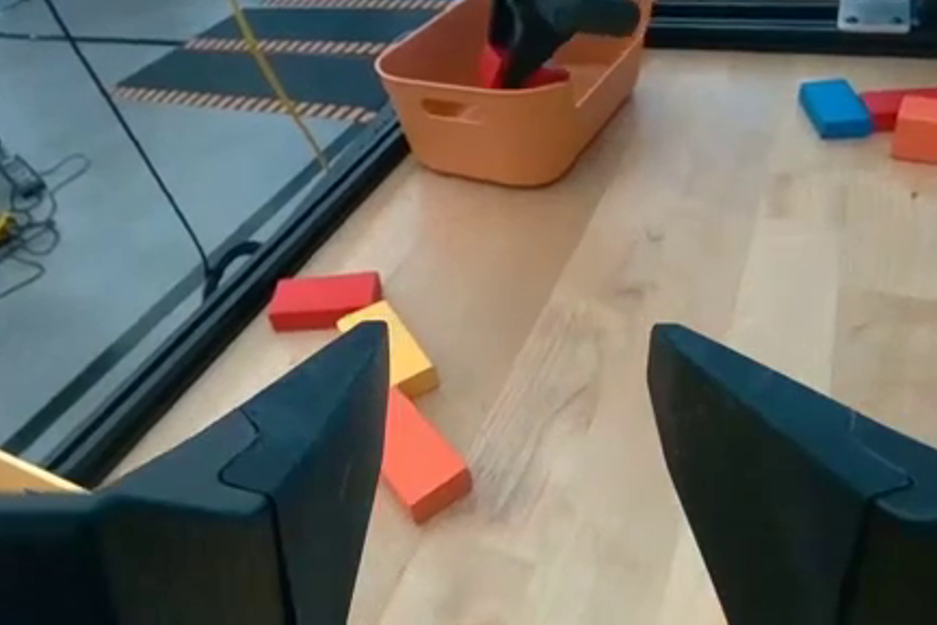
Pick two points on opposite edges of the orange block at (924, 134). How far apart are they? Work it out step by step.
Actual size ~ 3.7 cm
Edges: (919, 160), (932, 99)
Apparent size = sqrt((932 - 919)**2 + (160 - 99)**2) = 62 px
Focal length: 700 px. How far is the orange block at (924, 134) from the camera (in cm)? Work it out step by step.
Distance from the camera = focal length * actual size / apparent size = 700 * 3.7 / 62 = 41.8 cm
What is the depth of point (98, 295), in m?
1.867
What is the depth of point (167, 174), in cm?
235.6
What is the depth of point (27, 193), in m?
2.395
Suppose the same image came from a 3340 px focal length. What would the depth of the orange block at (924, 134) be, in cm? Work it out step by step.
Distance from the camera = focal length * actual size / apparent size = 3340 * 3.7 / 62 = 199.3 cm
